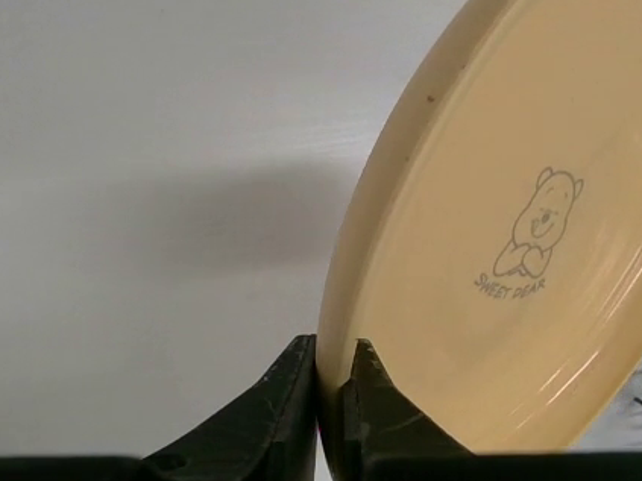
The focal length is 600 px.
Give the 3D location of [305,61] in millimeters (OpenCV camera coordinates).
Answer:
(-8, -105, 359)

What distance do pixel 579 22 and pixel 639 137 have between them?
6.2 centimetres

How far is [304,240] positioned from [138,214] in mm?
94

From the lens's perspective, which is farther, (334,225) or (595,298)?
(334,225)

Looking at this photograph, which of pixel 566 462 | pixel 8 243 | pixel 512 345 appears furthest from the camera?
pixel 8 243

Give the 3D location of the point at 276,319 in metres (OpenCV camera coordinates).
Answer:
(-0.025, 0.047, 0.349)

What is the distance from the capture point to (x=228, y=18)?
1.146ft

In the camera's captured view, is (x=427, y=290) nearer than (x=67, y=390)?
Yes

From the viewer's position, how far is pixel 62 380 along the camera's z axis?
12.74 inches

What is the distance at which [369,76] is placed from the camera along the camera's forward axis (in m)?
0.37

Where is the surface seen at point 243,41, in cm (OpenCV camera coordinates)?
(-4.4, -11.3, 35.1)

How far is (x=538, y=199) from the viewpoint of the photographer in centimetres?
17.8

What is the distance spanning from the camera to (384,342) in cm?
16.0

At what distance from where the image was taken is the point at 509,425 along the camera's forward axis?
21.8 cm

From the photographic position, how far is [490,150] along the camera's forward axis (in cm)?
15.7

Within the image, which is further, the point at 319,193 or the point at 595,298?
the point at 319,193

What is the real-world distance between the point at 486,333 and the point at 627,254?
0.242 feet

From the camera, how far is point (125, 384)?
0.33 m

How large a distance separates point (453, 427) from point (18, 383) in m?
0.24

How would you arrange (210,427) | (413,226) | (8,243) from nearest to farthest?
(210,427), (413,226), (8,243)

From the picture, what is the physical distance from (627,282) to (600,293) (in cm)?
1.4

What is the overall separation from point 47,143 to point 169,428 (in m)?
0.17

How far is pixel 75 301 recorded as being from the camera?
1.071ft
